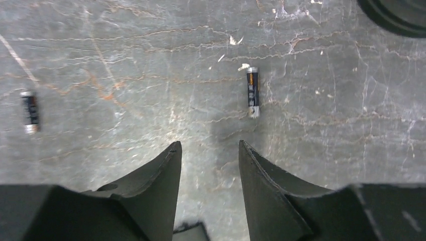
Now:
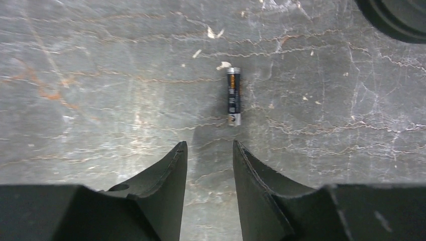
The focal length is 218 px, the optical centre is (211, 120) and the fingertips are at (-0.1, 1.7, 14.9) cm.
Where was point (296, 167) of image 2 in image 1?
[313, 156]
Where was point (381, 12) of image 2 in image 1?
[382, 13]
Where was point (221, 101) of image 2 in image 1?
[242, 97]
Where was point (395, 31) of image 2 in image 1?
[398, 28]
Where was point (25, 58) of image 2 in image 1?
[89, 68]
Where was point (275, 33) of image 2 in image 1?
[287, 38]
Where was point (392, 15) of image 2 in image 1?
[393, 14]
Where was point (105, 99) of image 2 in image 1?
[147, 98]
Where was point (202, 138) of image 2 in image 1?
[226, 129]
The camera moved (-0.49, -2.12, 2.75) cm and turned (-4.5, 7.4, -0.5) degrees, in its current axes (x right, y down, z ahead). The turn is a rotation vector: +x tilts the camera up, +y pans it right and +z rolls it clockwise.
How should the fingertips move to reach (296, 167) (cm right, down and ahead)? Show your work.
Same point in image 1: (313, 156)
Lens distortion: small
Corrected for the turn = (313, 156) rotated by (4.5, -7.4, 0.5) degrees = (279, 138)
Parallax in y = 138 − 167 = -29 px
Pixels from centre = 138 − 120 = 18 px
Depth = (focal length × move down − pixels from centre × move ahead) ÷ parallax = (218 × (-2.12) − 18 × 2.75) ÷ (-29) = (-462.16 − 49.5) ÷ (-29) = -511.66 ÷ (-29) = 17.6 cm
Right of the camera = (x − centre x) × depth ÷ focal length = (296 − 211) × 17.6 ÷ 218 = 6.9 cm
Down from the camera = (y − centre y) × depth ÷ focal length = (167 − 120) × 17.6 ÷ 218 = 3.8 cm
Offset = (right, down, depth) − fingertips = (6.9, 3.8, 17.6) − (-0.1, 1.7, 14.9) = (7.0, 2.1, 2.7) cm
Between the fingers? no
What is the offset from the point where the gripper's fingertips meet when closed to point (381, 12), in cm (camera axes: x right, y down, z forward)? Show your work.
Same point in image 1: (382, 13)
Lens distortion: small
Corrected for the turn = (382, 13) rotated by (4.5, -7.4, 0.5) degrees = (347, 3)
Parallax in x = 347 − 381 = -34 px
Pixels from centre = 347 − 211 = 136 px
Depth = (focal length × move right − pixels from centre × move ahead) ÷ parallax = (218 × (-0.49) − 136 × 2.75) ÷ (-34) = (-106.82 − 374) ÷ (-34) = -480.82 ÷ (-34) = 14.1 cm
Right of the camera ≈ 11.1 cm
Down from the camera ≈ -7.1 cm
Offset = (right, down, depth) − fingertips = (11.1, -7.1, 14.1) − (-0.1, 1.7, 14.9) = (11.2, -8.8, -0.8) cm
Between the fingers? no
